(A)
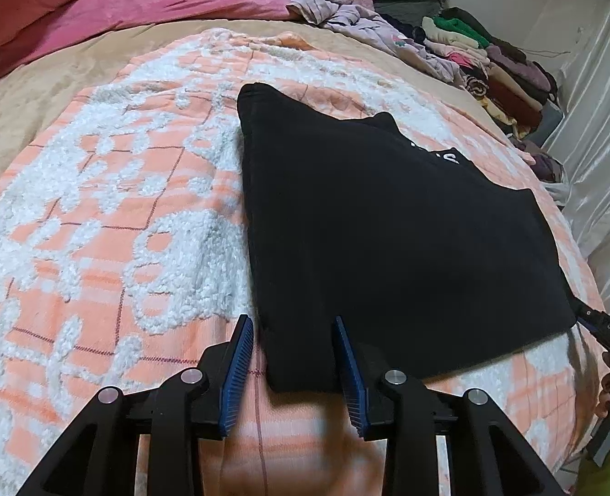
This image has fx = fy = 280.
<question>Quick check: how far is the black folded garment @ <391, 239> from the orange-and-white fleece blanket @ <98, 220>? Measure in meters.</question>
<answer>about 0.184 meters</answer>
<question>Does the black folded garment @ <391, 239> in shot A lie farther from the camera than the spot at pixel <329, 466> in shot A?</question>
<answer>yes</answer>
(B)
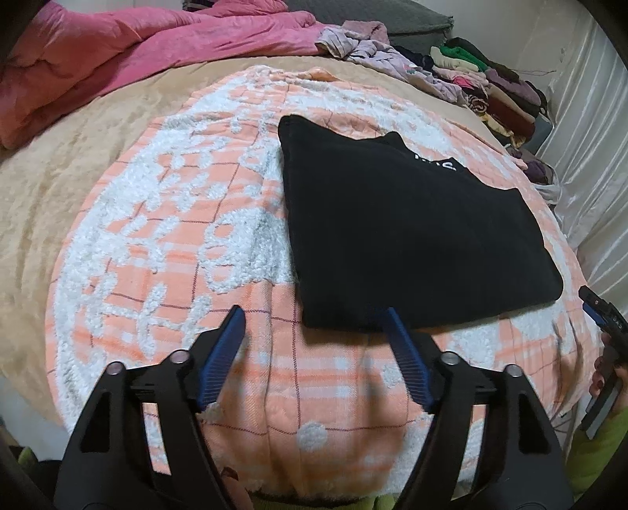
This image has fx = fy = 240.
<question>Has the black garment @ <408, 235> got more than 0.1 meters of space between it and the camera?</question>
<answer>yes</answer>
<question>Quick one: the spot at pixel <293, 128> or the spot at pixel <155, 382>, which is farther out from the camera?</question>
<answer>the spot at pixel <293, 128></answer>
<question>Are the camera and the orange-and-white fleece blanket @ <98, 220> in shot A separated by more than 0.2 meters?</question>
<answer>no</answer>
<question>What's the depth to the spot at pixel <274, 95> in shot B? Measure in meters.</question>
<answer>about 0.357 meters</answer>
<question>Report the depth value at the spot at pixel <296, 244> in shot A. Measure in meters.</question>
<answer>about 0.149 meters</answer>
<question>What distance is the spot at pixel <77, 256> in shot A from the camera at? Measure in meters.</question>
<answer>about 0.120 meters</answer>
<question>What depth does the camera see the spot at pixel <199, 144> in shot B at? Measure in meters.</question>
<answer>about 0.234 meters</answer>
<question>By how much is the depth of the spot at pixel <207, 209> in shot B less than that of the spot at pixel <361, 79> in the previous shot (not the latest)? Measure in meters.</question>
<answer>0.227 meters</answer>
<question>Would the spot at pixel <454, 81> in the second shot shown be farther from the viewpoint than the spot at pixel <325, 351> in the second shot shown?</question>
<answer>yes</answer>
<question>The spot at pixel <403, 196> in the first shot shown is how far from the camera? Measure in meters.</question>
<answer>about 0.199 meters</answer>
